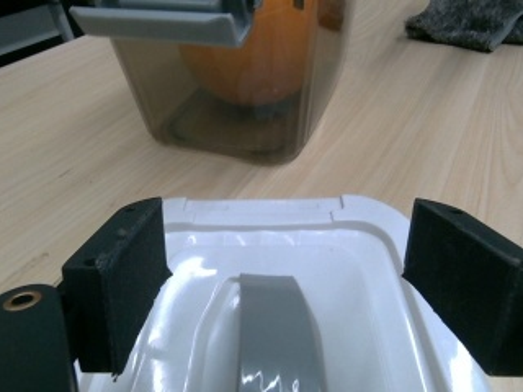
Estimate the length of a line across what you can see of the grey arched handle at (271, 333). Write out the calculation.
Actual size ≈ 2.6 cm
Edge pixels: (239, 333), (314, 333)
Apparent size = 314 - 239 = 75 px
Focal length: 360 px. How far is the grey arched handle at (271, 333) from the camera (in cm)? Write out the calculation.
Distance = focal length * actual size / apparent size = 360 * 2.6 / 75 = 12.5 cm
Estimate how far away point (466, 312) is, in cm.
7.8
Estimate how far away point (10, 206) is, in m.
0.238
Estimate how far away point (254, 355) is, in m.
0.108
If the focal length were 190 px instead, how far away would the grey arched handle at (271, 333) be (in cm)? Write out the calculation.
Distance = focal length * actual size / apparent size = 190 * 2.6 / 75 = 6.6 cm
